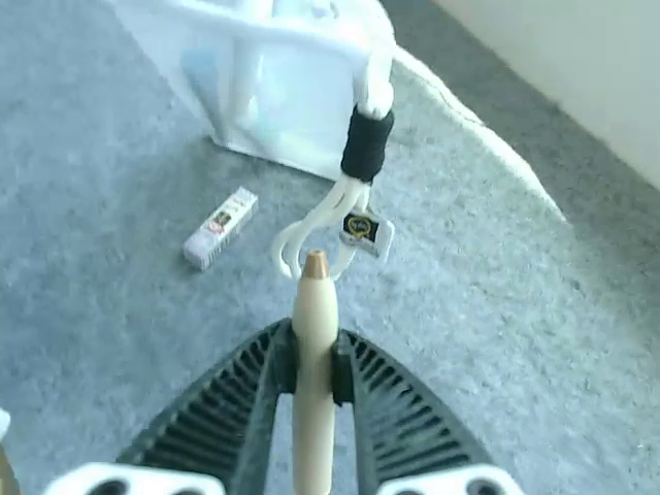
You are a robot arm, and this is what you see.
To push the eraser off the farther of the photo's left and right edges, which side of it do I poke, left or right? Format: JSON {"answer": "left"}
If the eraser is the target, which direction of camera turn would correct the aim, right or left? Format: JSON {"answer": "left"}
